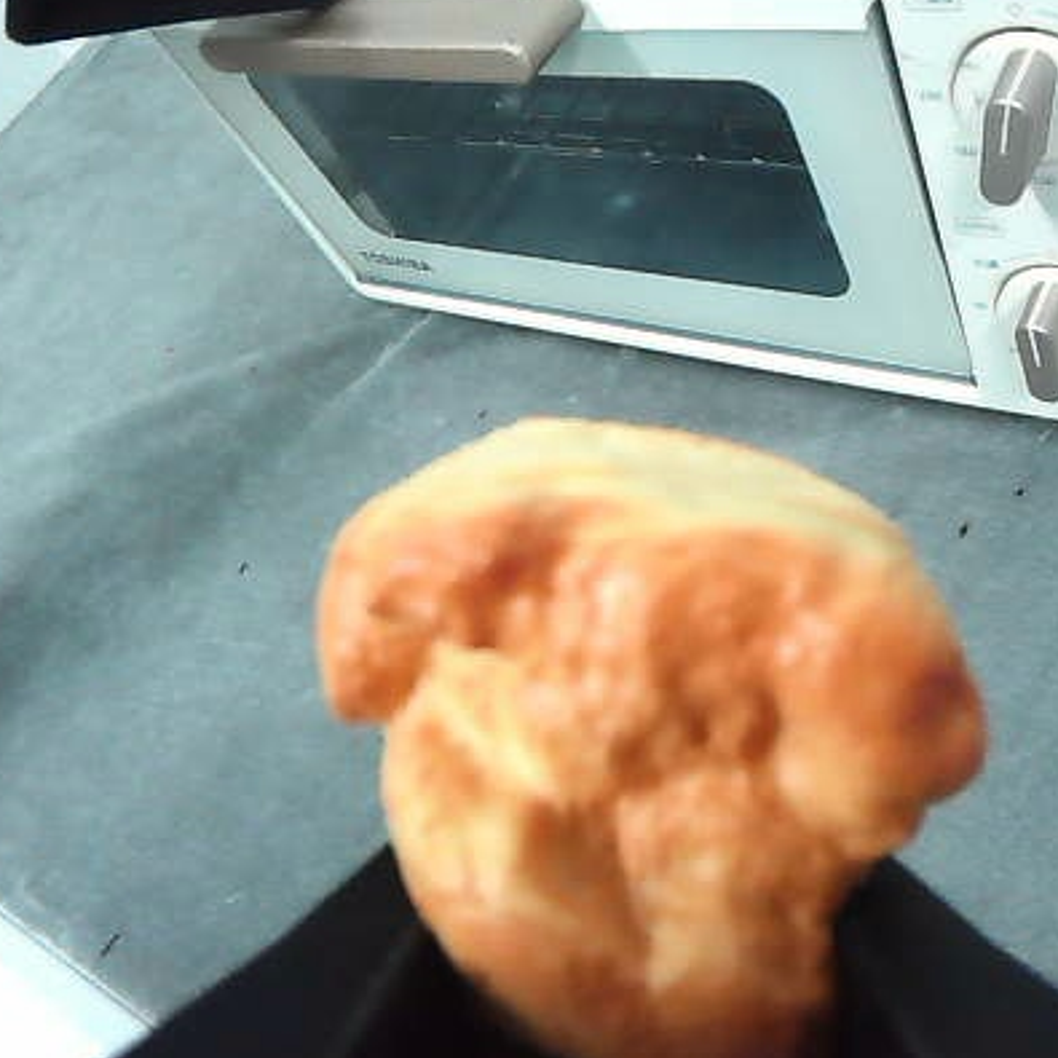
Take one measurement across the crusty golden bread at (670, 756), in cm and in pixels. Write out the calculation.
True size: about 4.4 cm
Endpoints: (331, 557), (867, 872)
Apparent size = sqrt((867 - 331)^2 + (872 - 557)^2) = 622 px
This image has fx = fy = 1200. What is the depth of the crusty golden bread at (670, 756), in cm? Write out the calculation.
Distance from the camera = focal length * true size / apparent size = 1200 * 4.4 / 622 = 8.5 cm
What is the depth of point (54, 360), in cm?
67.5
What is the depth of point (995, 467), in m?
0.408
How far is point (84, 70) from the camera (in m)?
0.886
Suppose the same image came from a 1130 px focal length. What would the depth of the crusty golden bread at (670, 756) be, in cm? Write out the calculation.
Distance from the camera = focal length * true size / apparent size = 1130 * 4.4 / 622 = 8.0 cm
